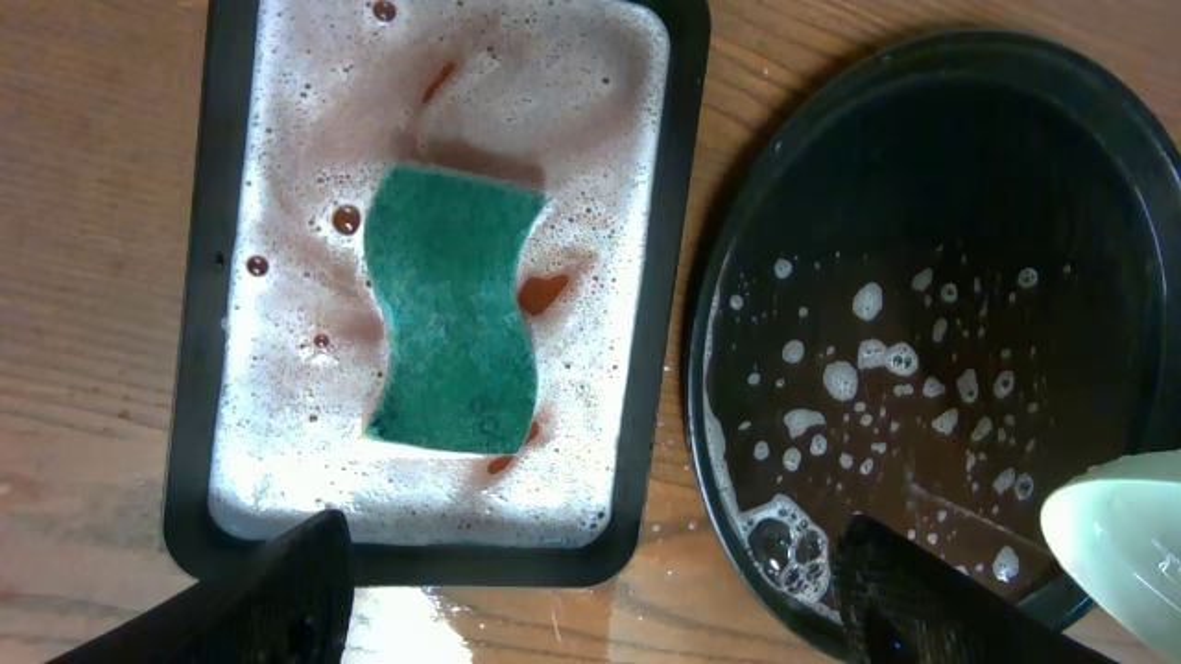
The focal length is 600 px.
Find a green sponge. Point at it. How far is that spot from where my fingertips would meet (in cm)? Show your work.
Where the fingertips would meet: pixel (588, 545), depth ≈ 9.5 cm
Green sponge: pixel (449, 222), depth ≈ 24.4 cm
Forward = object depth - fingertip depth = 24.4 - 9.5 = 14.9 cm
Right of the fingertips ≈ -5.8 cm
Down from the fingertips ≈ -7.9 cm
Distance = √(forward² + right² + down²) = √(14.9² + (-5.8)² + (-7.9)²) = 17.8 cm
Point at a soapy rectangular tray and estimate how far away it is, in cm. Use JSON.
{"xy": [207, 550], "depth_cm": 24.3}
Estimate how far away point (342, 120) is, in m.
0.247
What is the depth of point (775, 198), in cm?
30.0
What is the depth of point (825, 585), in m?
0.332
